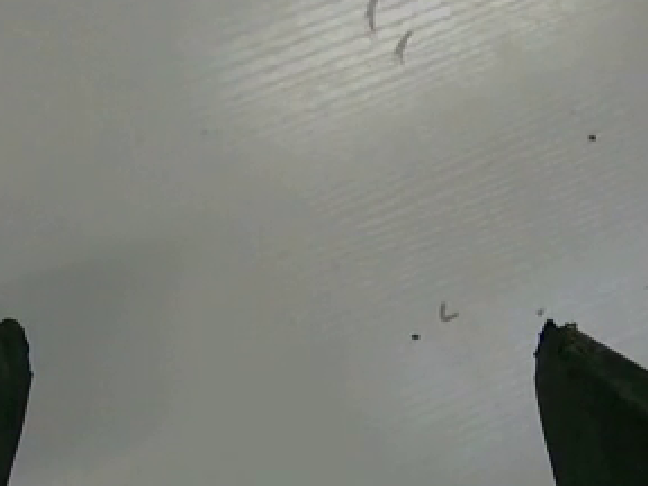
- Less than 20 centimetres from the camera: is that where the spot at (586, 322) is?
- no
- For this image, determine the depth of the spot at (115, 484).
- ~31.1 centimetres
- The spot at (586, 322) from the spot at (154, 381), distance?
- ~16.9 centimetres
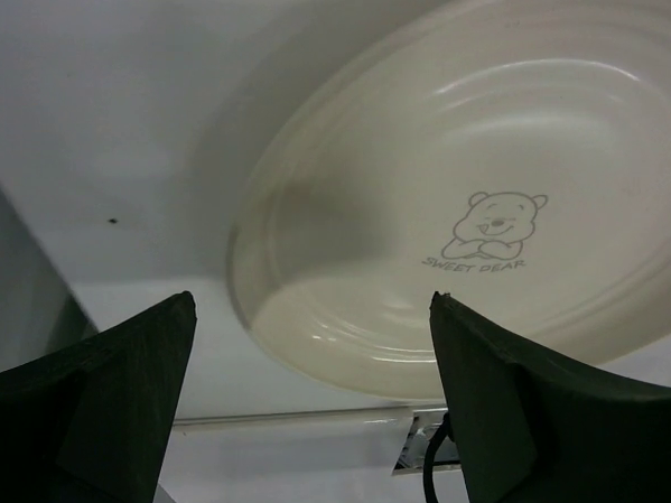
- Less than 40 centimetres from the camera: is that where the spot at (101, 314) is?
- yes
- For this image, determine the depth of the spot at (339, 111).
- ~13.2 centimetres
- The spot at (96, 449) from the spot at (339, 111), distance?
- ~10.6 centimetres
